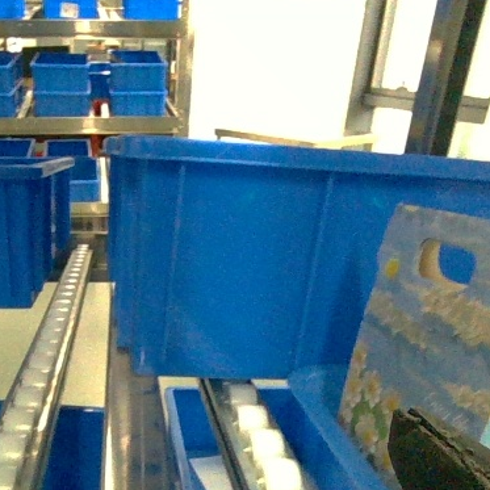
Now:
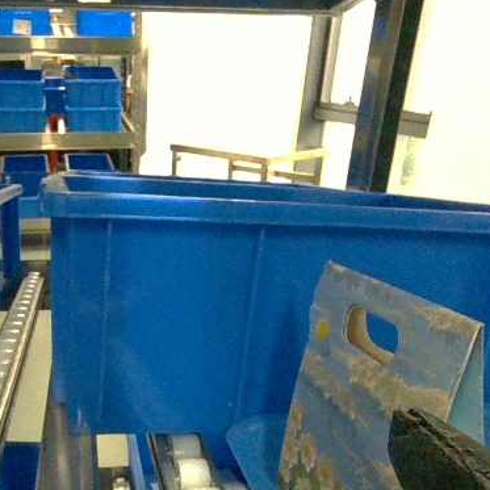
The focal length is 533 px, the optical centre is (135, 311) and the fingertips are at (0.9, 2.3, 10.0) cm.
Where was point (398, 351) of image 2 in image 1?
[475, 276]
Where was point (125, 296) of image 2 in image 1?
[193, 239]
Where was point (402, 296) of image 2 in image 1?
[481, 223]
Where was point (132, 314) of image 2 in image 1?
[198, 258]
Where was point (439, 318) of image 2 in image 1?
out of view
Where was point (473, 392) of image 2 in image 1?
out of view
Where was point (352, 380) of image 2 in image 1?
[424, 310]
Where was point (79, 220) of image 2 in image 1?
[153, 162]
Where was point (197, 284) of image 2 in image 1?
[264, 230]
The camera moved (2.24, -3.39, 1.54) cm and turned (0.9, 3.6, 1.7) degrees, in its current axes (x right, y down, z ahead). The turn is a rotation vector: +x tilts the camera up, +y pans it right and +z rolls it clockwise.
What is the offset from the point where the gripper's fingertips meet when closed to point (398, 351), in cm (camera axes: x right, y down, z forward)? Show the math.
Same point in image 1: (475, 276)
Lens distortion: small
Corrected for the turn = (475, 276) rotated by (-0.9, -3.6, -1.7) degrees = (428, 276)
Shift in y = 276 − 351 = -75 px
Pixels from centre = 276 − 311 = -35 px
Depth = (focal length × move down − pixels from centre × move ahead) / shift = (533 × (-3.39) − (-35) × 1.54) / (-75) = (-1806.87 − (-53.9)) / (-75) = -1752.97 / (-75) = 23.4 cm
Right of the camera = (x − centre x) × depth / focal length = (398 − 135) × 23.4 / 533 = 11.5 cm
Down from the camera = (y − centre y) × depth / focal length = (351 − 311) × 23.4 / 533 = 1.8 cm
Offset = (right, down, depth) − fingertips = (11.5, 1.8, 23.4) − (0.9, 2.3, 10.0) = (10.6, -0.5, 13.4) cm
If I closed now, would that point be between the fingertips? no
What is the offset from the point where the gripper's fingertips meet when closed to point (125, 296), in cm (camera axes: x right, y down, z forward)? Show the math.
Same point in image 1: (193, 239)
Lens distortion: small
Corrected for the turn = (193, 239) rotated by (-0.9, -3.6, -1.7) degrees = (157, 247)
Shift in y = 247 − 296 = -49 px
Pixels from centre = 247 − 311 = -64 px
Depth = (focal length × move down − pixels from centre × move ahead) / shift = (533 × (-3.39) − (-64) × 1.54) / (-49) = (-1806.87 − (-98.56)) / (-49) = -1708.31 / (-49) = 34.9 cm
Right of the camera = (x − centre x) × depth / focal length = (125 − 135) × 34.9 / 533 = -0.7 cm
Down from the camera = (y − centre y) × depth / focal length = (296 − 311) × 34.9 / 533 = -1.0 cm
Offset = (right, down, depth) − fingertips = (-0.7, -1.0, 34.9) − (0.9, 2.3, 10.0) = (-1.6, -3.3, 24.9) cm
If I closed now, would that point be between the fingertips? no
